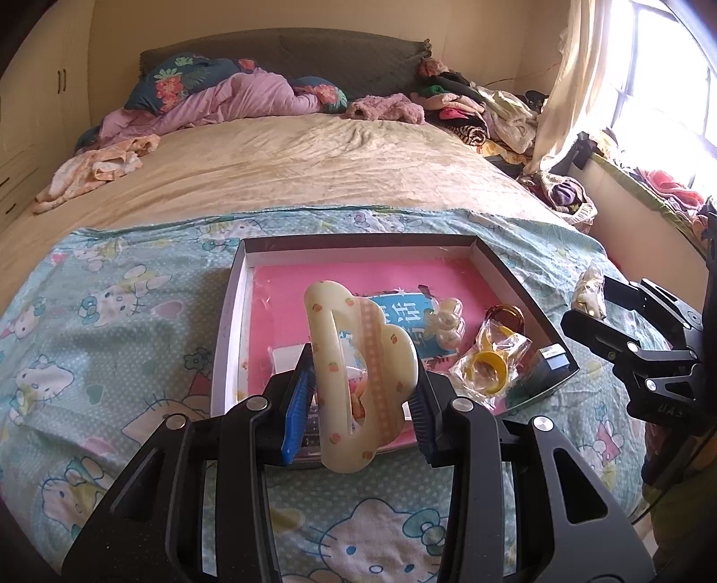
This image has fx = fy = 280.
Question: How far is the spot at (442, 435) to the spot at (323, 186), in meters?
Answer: Around 0.498 meters, point to point.

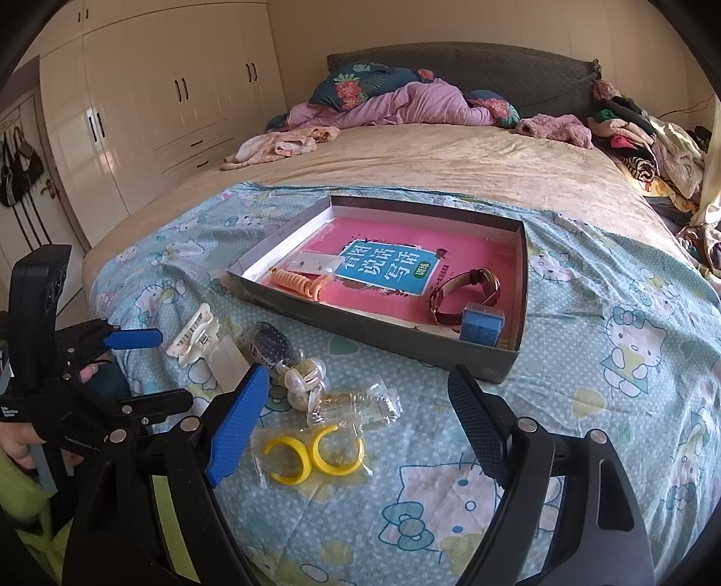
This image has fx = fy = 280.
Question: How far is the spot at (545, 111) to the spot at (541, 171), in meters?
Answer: Around 1.294 meters, point to point.

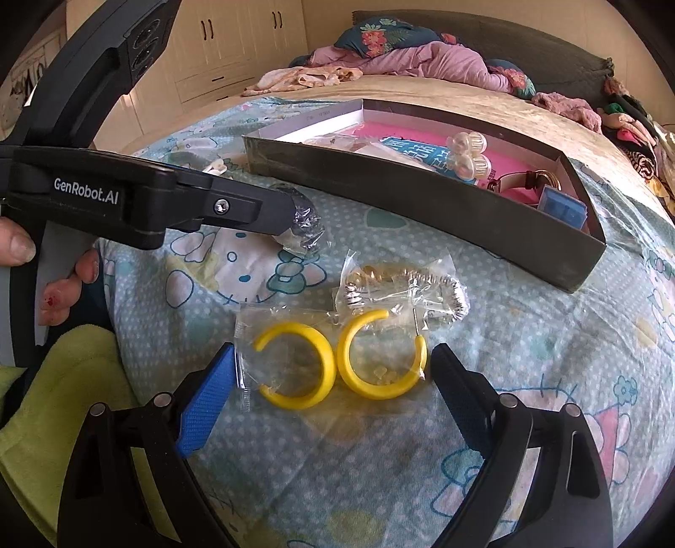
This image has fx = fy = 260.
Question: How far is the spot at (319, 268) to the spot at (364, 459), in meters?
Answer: Around 0.105 meters, point to point.

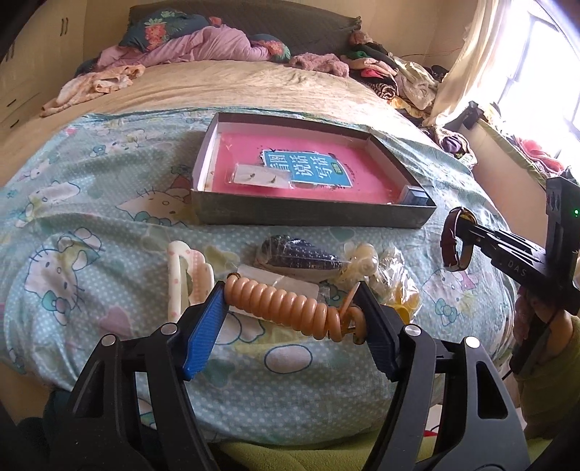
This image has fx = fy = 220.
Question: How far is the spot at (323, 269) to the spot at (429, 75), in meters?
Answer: Around 2.223 meters, point to point.

